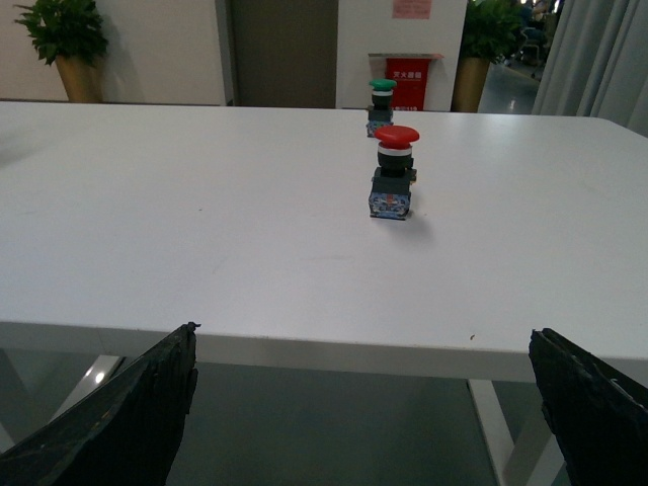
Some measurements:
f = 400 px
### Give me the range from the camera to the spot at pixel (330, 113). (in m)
0.719

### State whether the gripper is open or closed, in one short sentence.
The gripper is open.

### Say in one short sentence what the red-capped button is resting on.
The red-capped button is on the white table.

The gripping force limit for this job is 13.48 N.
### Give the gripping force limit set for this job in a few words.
13.48 N

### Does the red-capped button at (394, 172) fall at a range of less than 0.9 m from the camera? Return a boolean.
True

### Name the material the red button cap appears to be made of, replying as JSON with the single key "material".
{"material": "plastic"}

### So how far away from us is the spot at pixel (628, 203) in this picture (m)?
0.415

